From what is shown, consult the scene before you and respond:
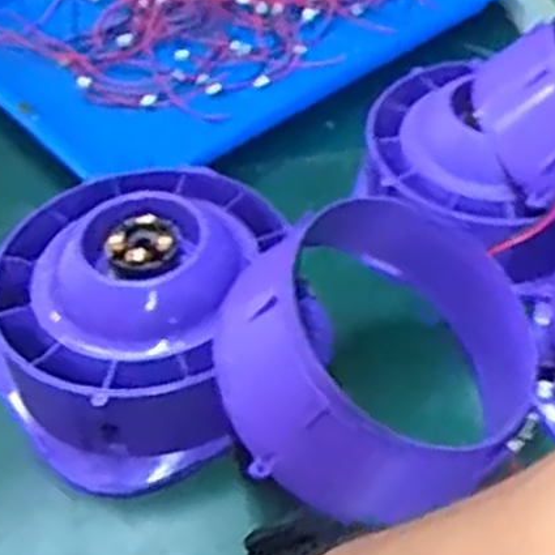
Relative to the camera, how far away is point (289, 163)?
0.55m

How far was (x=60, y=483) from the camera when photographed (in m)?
0.41

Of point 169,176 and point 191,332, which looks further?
point 169,176

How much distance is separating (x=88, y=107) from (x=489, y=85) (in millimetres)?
234

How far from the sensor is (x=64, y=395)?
0.38 metres

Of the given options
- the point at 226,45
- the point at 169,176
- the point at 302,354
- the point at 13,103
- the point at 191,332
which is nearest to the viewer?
the point at 302,354

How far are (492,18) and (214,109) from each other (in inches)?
8.40

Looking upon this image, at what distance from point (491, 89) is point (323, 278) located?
0.13 meters

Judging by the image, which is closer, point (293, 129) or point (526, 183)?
point (526, 183)

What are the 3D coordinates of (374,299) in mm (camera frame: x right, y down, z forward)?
(48, 11, 469)

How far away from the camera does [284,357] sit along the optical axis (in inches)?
14.31

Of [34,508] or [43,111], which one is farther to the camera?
[43,111]

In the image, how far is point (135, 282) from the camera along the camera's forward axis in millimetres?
400

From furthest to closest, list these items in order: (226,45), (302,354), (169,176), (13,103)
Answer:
(226,45) > (13,103) > (169,176) > (302,354)

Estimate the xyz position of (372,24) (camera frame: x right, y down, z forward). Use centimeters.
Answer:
(6.2, -16.7, 60.9)

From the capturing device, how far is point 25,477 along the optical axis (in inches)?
16.44

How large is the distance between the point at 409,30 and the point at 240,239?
25.0cm

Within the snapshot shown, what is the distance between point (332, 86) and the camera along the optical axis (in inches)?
22.49

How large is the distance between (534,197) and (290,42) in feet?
0.78

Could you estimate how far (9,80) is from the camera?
54.8 cm

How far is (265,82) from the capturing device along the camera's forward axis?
22.84 inches

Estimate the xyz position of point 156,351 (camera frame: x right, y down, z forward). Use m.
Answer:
(-0.048, 0.029, 0.400)

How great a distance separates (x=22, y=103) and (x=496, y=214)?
26.7cm
